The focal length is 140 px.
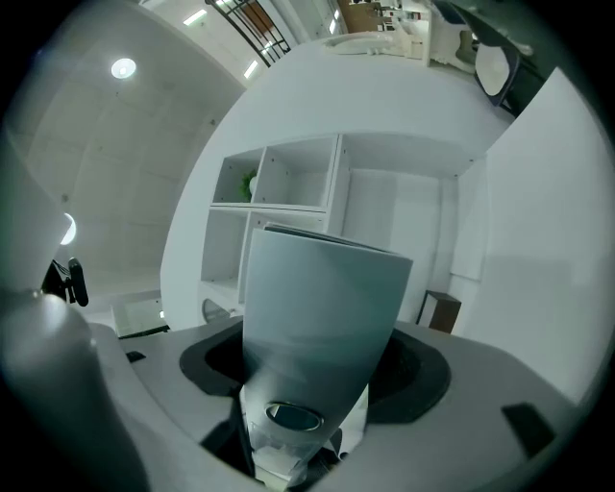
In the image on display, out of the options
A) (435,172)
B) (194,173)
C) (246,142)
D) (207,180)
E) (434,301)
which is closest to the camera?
(434,301)

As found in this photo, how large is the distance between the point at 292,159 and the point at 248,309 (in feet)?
2.22

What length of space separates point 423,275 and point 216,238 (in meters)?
0.98

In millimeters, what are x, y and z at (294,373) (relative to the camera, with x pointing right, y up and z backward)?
(-8, -67, -61)

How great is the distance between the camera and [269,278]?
60 millimetres

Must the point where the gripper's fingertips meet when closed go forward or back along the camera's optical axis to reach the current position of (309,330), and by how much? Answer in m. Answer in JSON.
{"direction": "back", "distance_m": 0.047}

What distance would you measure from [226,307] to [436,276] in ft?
2.84

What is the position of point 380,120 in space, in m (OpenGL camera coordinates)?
(0.342, 0.607, -0.533)

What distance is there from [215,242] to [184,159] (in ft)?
10.80

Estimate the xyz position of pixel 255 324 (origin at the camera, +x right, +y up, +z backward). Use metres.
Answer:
(-0.026, -0.037, -0.062)

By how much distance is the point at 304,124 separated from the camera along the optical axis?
27.63 inches

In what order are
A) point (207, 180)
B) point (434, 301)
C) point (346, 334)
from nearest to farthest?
point (346, 334), point (434, 301), point (207, 180)

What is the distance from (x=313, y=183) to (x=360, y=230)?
1.056 ft

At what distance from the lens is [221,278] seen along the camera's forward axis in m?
0.76

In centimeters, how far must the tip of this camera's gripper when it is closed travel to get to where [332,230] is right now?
38.6

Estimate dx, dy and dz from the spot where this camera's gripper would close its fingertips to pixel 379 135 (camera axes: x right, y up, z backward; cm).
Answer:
(22.6, 40.1, -26.0)

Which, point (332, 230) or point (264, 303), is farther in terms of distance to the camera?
point (332, 230)

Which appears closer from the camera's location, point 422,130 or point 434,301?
point 434,301

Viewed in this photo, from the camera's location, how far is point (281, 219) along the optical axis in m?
0.63

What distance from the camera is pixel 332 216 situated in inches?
17.07

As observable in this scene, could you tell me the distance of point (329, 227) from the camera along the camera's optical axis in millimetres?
424

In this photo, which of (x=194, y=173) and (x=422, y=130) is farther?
(x=194, y=173)

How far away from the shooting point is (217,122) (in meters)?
2.59

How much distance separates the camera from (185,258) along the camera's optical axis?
45.20 inches

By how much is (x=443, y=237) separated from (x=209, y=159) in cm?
176.5

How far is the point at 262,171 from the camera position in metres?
0.53

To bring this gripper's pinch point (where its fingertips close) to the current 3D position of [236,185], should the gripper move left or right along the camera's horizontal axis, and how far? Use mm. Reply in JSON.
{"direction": "left", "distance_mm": 396}
